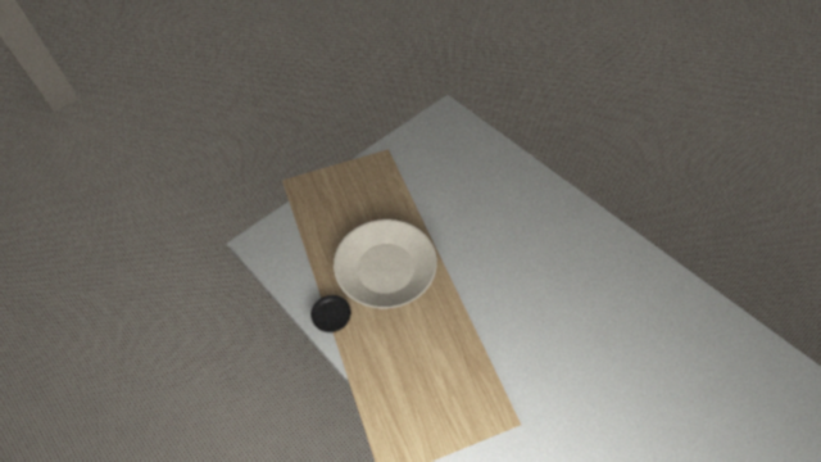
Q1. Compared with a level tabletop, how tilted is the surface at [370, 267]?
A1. 0°

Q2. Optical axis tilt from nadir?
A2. 34°

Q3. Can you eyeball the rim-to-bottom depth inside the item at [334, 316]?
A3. 1.0 centimetres

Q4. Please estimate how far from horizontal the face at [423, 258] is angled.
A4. 31°

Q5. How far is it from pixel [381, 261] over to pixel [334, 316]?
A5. 12.4 centimetres

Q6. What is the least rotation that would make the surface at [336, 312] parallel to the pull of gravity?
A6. 90°

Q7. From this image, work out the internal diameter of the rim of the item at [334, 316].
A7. 6.1 centimetres

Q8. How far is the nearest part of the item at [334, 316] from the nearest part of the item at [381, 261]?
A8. 1.0 centimetres

